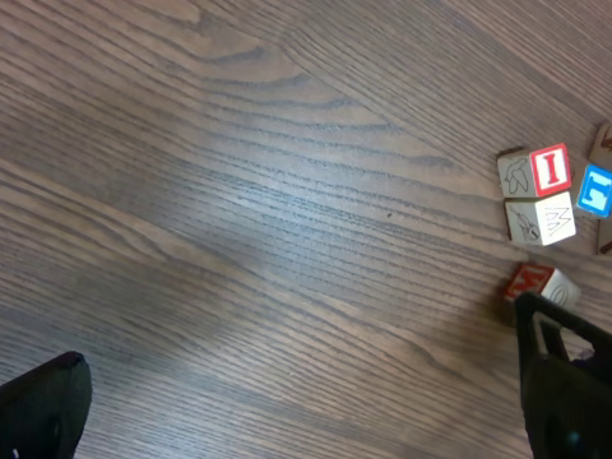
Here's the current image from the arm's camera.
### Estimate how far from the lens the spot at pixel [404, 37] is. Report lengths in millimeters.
Around 271 millimeters.

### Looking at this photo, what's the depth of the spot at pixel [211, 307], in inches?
Around 9.7 inches.

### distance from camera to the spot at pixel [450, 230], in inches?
Around 11.4 inches.

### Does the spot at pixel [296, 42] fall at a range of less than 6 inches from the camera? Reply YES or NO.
NO.

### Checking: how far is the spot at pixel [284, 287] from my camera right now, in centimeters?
Around 25.9 centimeters.

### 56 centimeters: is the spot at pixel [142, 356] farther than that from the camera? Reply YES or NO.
NO.

